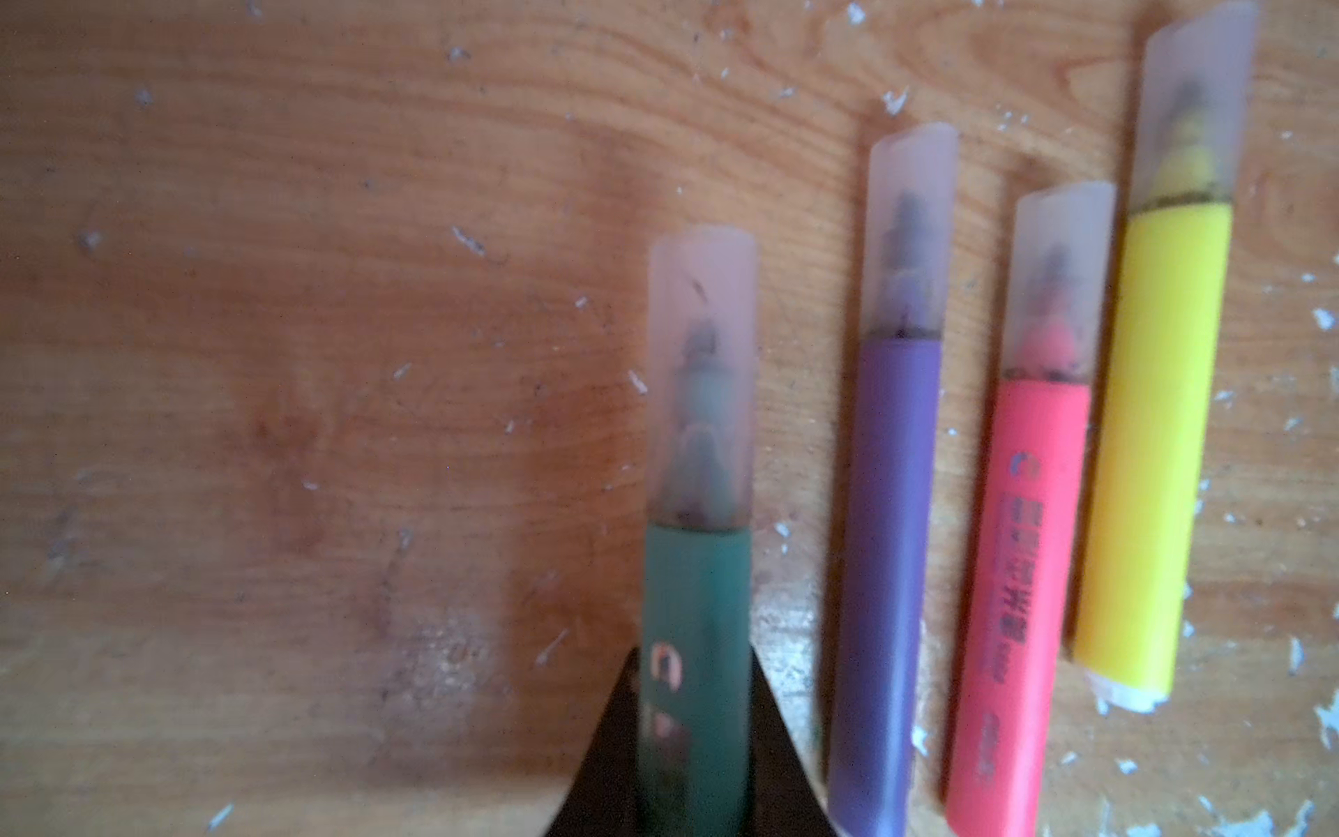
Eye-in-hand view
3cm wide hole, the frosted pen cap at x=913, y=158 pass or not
yes
